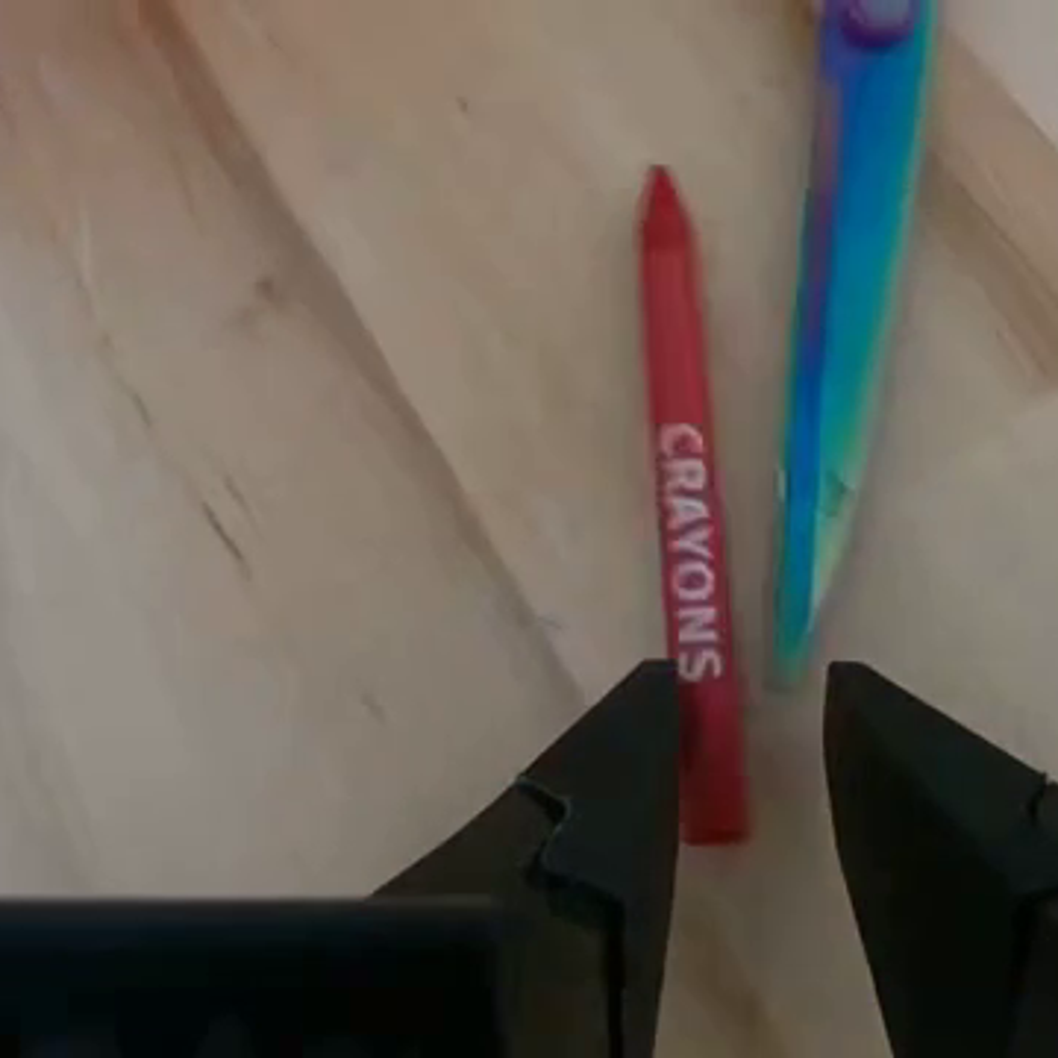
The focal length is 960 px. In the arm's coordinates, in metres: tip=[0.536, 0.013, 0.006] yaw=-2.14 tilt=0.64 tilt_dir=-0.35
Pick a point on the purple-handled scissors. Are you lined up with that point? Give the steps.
Purple-handled scissors: pixel (850, 324)
Going straight down, the gripper lands at: (763, 702)
Gap right in the picture ≈ 0.012 m
Gap up in the picture ≈ 0.046 m
Picture right, in the arm's axes = (cos(yaw), sin(yaw)) = (cos(-2.14), sin(-2.14)) = (-0.539, -0.842)
Picture up, in the arm's axes = (-sin(yaw), cos(yaw)) = (0.842, -0.539)
Move = gap right × picture right + gap up × picture up = 0.012 × (-0.539, -0.842) + 0.046 × (0.842, -0.539) = (0.032, -0.035) m
Goal = tip + move = (0.536, 0.013) + (0.032, -0.035) = (0.568, -0.022) m
Length of the move = √(0.032² + (-0.035)²) = 0.047 m
Lined up (within 0.02 m)? 0.047 ≥ 0.02, so no
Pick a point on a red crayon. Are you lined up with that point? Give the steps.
Red crayon: pixel (686, 559)
Going straight down, the gripper lands at: (763, 702)
Gap right in the picture ≈ -0.009 m
Gap up in the picture ≈ 0.017 m
Picture right, in the arm's axes = (cos(yaw), sin(yaw)) = (cos(-2.14), sin(-2.14)) = (-0.539, -0.842)
Picture up, in the arm's axes = (-sin(yaw), cos(yaw)) = (0.842, -0.539)
Move = gap right × picture right + gap up × picture up = -0.009 × (-0.539, -0.842) + 0.017 × (0.842, -0.539) = (0.019, -0.002) m
Goal = tip + move = (0.536, 0.013) + (0.019, -0.002) = (0.555, 0.011) m
Length of the move = √(0.019² + (-0.002)²) = 0.019 m
Lined up (within 0.02 m)? 0.019 < 0.02, so yes
